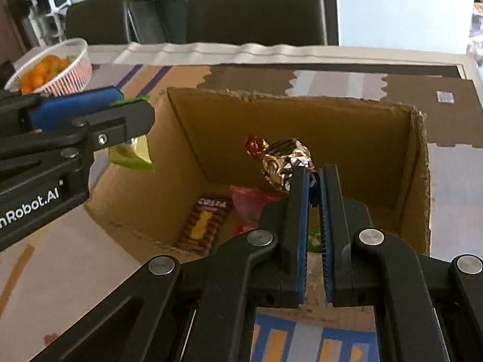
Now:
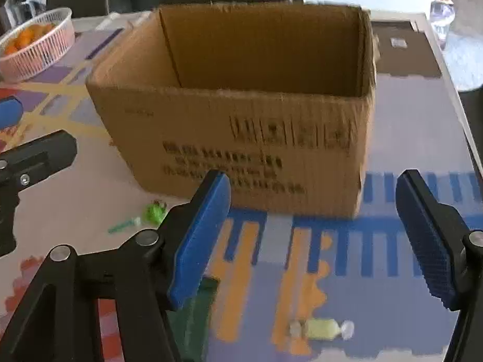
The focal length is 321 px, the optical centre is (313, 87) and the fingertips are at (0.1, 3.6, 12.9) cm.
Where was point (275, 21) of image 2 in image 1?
[308, 117]
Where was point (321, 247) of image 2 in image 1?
[350, 360]
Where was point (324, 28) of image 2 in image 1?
[367, 128]
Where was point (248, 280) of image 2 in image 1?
out of view
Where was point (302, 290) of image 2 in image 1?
out of view
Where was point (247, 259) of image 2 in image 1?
out of view
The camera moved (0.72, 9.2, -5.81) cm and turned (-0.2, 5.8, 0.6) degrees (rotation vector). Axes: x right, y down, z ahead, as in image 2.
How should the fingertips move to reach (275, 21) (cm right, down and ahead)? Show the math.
In image 1: (308, 117)
Lens distortion: small
With the camera's turn undone = (308, 117) rotated by (0.2, -5.8, -0.6) degrees = (276, 116)
Disparity in y = 116 - 21 = 95 px
Pixels from centre = 116 - 87 = 29 px
Depth = (focal length × move down - pixels from centre × move ahead) / disparity = (321 × 9.2 - 29 × (-5.81)) / 95 = (2953.2 - (-168.49)) / 95 = 3121.69 / 95 = 32.9 cm
Right of the camera ≈ -3.9 cm
Down from the camera ≈ -6.9 cm
From the fingertips = (right, down, depth) - fingertips = (-3.9, -6.9, 32.9) - (0.1, 3.6, 12.9) = (-4.0, -10.5, 20.0) cm
Between the fingers? no
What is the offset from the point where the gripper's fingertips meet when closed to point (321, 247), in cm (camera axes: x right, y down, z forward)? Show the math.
In image 1: (350, 360)
Lens distortion: too large to triangulate
Depth by eye ≈ 26.3 cm
Right of the camera ≈ 0.7 cm
Down from the camera ≈ 14.4 cm
From the fingertips = (right, down, depth) - fingertips = (0.7, 14.4, 26.3) - (0.1, 3.6, 12.9) = (0.6, 10.8, 13.4) cm
Between the fingers? no
